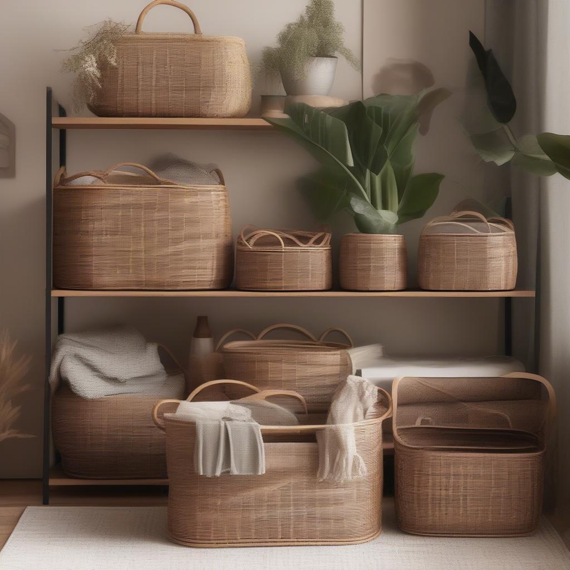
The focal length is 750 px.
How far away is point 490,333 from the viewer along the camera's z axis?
284 cm

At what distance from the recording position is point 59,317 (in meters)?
2.76

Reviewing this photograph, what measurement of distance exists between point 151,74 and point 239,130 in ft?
1.38

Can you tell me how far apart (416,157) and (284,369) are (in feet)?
3.11

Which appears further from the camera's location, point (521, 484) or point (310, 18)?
point (310, 18)

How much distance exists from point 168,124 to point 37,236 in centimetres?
67

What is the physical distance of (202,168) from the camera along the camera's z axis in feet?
8.68

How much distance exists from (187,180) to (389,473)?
4.16 ft

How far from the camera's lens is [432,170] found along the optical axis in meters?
2.79

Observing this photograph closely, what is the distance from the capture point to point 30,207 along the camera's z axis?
2.75 metres

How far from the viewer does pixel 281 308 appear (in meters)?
2.83

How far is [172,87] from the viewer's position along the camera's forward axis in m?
2.46

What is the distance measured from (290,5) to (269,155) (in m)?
0.55

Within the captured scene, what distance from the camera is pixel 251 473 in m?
2.10

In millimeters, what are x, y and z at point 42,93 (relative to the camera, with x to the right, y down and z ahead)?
(-881, -697, 2719)

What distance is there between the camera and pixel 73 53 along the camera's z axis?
271cm

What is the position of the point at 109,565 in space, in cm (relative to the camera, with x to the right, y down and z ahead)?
(-48, 77, 204)

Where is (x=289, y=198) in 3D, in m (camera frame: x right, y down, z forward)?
(0.02, -0.32, 2.80)

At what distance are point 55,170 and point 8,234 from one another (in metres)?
0.29
